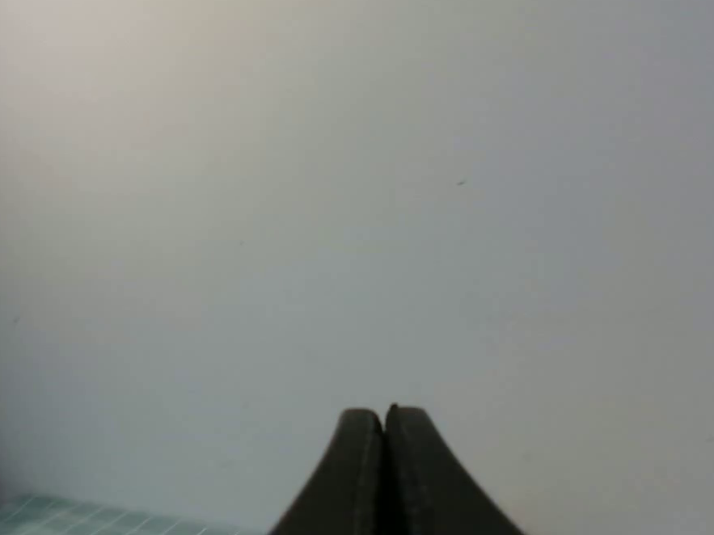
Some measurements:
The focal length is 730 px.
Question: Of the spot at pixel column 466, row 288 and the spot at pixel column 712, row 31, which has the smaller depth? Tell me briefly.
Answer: The spot at pixel column 712, row 31 is closest.

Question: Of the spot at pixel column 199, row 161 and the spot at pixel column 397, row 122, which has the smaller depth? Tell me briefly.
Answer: The spot at pixel column 397, row 122 is closest.

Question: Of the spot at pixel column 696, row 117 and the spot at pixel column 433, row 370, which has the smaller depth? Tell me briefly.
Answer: The spot at pixel column 696, row 117 is closest.

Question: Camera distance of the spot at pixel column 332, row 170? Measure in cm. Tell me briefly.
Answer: The spot at pixel column 332, row 170 sits about 65.4 cm away.

